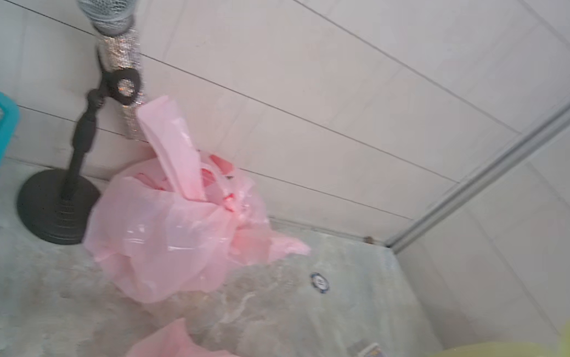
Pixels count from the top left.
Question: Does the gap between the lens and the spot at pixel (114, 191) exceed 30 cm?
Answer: yes

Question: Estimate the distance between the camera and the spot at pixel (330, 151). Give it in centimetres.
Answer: 67.1 cm

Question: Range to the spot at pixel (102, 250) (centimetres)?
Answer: 43.5 cm

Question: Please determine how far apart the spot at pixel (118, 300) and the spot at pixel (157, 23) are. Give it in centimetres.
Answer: 31.2 cm

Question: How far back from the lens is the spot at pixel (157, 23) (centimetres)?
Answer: 42.9 cm

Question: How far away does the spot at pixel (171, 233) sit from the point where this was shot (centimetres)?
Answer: 39.9 cm

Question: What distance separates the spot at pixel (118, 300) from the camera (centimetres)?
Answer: 40.8 cm

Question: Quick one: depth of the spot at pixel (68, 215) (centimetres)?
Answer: 42.6 cm

